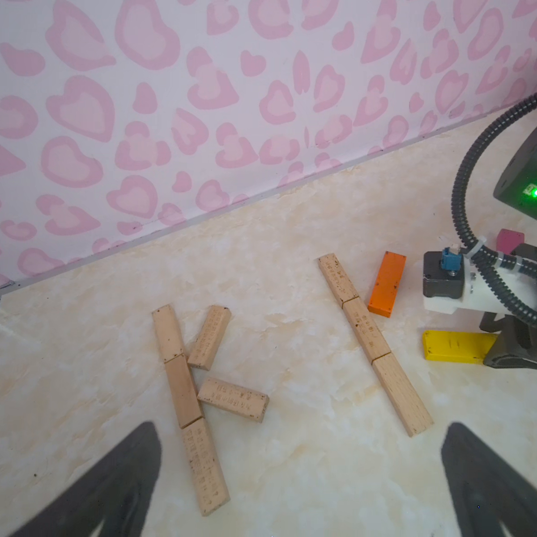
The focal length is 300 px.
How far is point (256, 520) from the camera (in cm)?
27.2
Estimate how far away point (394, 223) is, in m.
0.47
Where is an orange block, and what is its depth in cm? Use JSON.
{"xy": [382, 299], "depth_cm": 37.8}
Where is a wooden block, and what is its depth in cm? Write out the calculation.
Location: (236, 399)
Opposite edges: (200, 388), (265, 409)
Apparent size = √((265 - 200)² + (409 - 388)²) = 68 px
Actual size ≈ 7.7 cm
Distance = focal length · actual size / apparent size = 300 · 7.7 / 68 = 34.0 cm
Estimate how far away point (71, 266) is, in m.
0.50
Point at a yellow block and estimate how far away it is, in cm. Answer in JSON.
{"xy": [463, 347], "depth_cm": 32.9}
